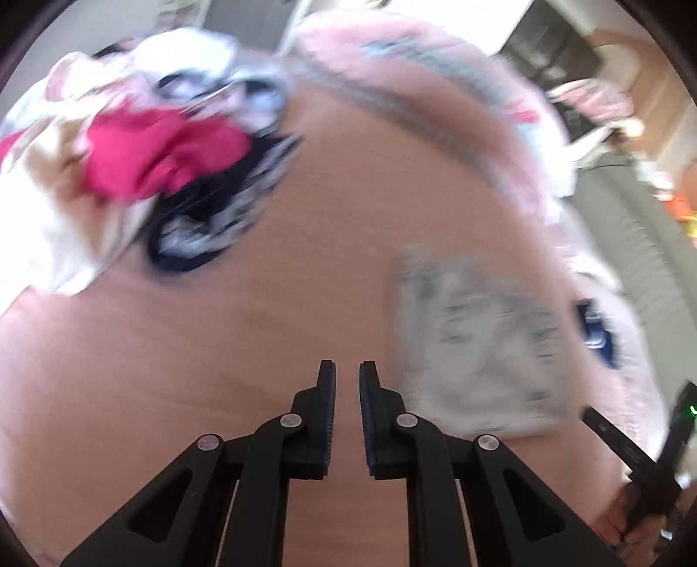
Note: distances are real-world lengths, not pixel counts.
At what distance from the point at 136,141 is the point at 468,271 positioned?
0.34 m

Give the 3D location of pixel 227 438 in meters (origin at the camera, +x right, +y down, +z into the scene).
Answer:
(-0.061, 0.073, 0.119)

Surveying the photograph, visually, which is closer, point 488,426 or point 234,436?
point 234,436

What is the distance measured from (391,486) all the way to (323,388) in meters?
0.10

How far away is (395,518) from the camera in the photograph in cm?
12.0

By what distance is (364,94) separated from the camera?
0.60 metres

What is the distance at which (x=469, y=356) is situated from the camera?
0.21 meters

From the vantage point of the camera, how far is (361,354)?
0.18 m

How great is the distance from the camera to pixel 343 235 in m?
0.24

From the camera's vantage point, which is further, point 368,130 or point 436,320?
point 368,130

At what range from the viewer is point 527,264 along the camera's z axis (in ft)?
1.38

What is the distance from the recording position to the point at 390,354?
18.9cm

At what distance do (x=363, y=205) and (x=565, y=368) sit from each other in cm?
36.5

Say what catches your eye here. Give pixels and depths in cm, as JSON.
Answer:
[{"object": "pink bedsheet", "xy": [218, 349], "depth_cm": 14.4}]

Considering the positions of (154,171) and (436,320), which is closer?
(154,171)

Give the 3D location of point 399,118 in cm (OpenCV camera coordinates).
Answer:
(15.5, -50.8, 63.0)

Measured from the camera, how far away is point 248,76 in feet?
0.62

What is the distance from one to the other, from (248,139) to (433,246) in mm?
231
